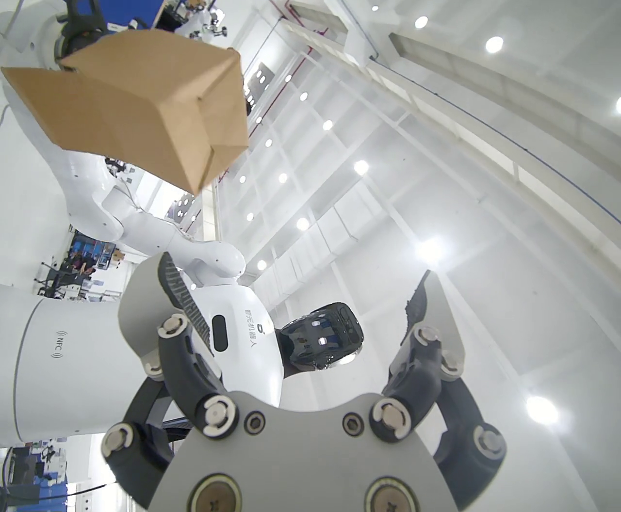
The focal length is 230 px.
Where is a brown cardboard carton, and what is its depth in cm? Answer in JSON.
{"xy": [158, 102], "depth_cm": 13.2}
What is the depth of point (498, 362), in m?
2.62
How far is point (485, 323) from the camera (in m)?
2.93
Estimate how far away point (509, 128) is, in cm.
336.6
